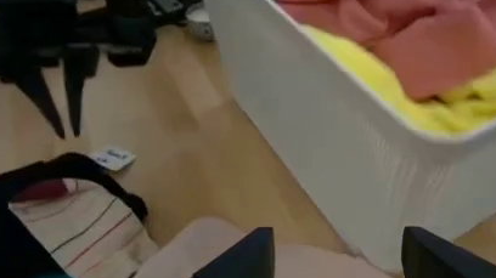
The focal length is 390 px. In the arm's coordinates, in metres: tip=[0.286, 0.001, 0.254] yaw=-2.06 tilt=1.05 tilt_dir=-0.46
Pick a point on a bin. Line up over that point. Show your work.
Bin: pixel (333, 162)
Spot straight below the gripper: below the image
Offset right in the image ≈ 0.009 m
Offset up in the image ≈ 0.155 m
Image right, in the arm's axes = (cos(yaw), sin(yaw)) = (cos(-2.06), sin(-2.06)) = (-0.470, -0.883)
Image up, in the arm's axes = (-sin(yaw), cos(yaw)) = (0.883, -0.470)
Move = offset right · image right + offset up · image up = 0.009 · (-0.470, -0.883) + 0.155 · (0.883, -0.470) = (0.133, -0.081) m
Target = tip + move = (0.286, 0.001) + (0.133, -0.081) = (0.419, -0.080) m
Distance to move = √(0.133² + (-0.081)²) = 0.156 m
Lined up to begin with (within 0.02 m)? 0.156 ≥ 0.02, so no
